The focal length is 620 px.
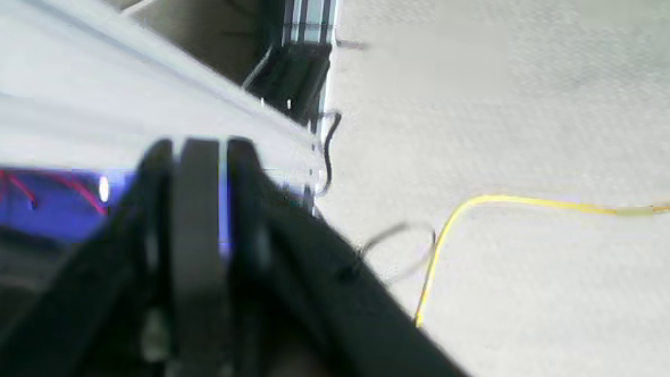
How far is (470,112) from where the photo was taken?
2.812 ft

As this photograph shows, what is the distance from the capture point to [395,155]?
864mm

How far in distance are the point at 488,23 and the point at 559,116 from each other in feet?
0.483

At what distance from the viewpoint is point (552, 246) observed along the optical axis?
85.3cm

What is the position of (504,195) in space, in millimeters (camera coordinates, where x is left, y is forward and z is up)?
(-211, 854, -11)

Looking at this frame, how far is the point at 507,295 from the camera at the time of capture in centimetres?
85.7

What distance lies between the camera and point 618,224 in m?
0.848

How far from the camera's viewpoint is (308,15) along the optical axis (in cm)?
82.4

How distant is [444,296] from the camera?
862 mm

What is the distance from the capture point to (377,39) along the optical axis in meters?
0.865

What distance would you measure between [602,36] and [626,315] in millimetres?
345

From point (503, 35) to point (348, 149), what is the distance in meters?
0.239

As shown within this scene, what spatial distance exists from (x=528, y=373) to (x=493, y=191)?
0.785 feet

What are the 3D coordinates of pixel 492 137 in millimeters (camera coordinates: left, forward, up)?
(-195, 856, 63)
